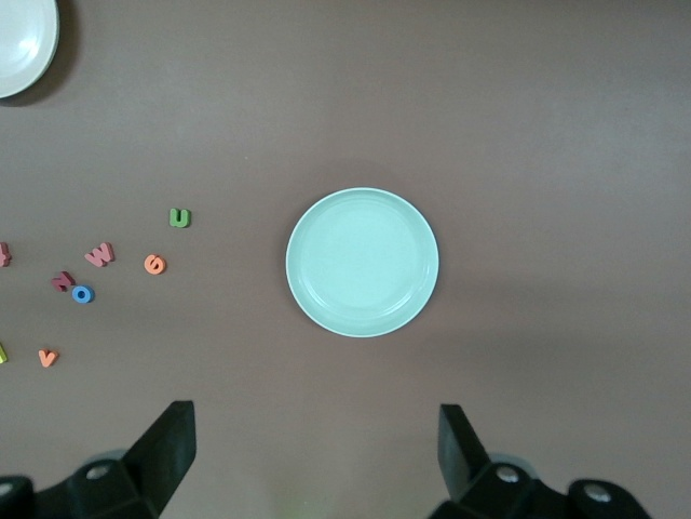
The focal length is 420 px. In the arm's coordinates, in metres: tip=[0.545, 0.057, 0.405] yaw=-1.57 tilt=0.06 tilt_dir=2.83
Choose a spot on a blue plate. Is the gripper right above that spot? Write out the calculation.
Blue plate: pixel (363, 254)
Spot straight below the gripper: (342, 253)
Offset right in the picture: about 0.027 m
Offset up in the picture: about -0.002 m
Picture right, in the arm's axes = (cos(yaw), sin(yaw)) = (cos(-1.57), sin(-1.57)) = (0.001, -1.000)
Picture up, in the arm's axes = (-sin(yaw), cos(yaw)) = (1.000, 0.001)
Move = offset right * picture right + offset up * picture up = 0.027 * (0.001, -1.000) + (-0.002) * (1.000, 0.001) = (-0.002, -0.027) m
New position = tip + move = (0.545, 0.057) + (-0.002, -0.027) = (0.543, 0.030) m
Distance to move = sqrt((-0.002)^2 + (-0.027)^2) = 0.027 m
Lined up (within 0.02 m)? 0.027 >= 0.02, so no
